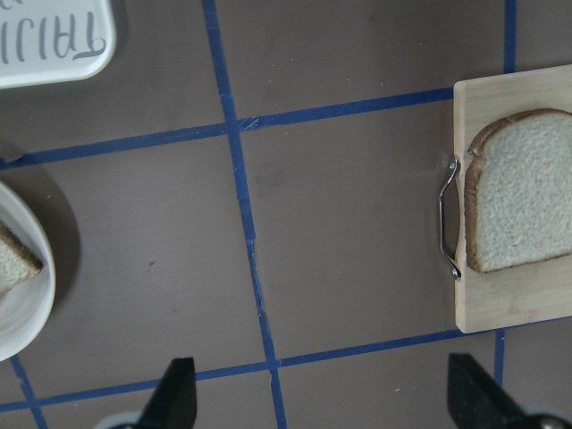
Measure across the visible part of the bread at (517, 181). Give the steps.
Physical span: about 13.3 cm
Edge pixels: (517, 113), (517, 264)
Apparent span = 264 - 113 = 151 px
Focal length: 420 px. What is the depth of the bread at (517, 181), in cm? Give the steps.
Depth = focal length * physical span / apparent span = 420 * 13.3 / 151 = 37.0 cm
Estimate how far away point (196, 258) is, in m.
0.377
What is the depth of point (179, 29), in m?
0.318
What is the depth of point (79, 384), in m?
0.411
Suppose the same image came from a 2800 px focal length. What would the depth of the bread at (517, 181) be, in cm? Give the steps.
Depth = focal length * physical span / apparent span = 2800 * 13.3 / 151 = 246.6 cm
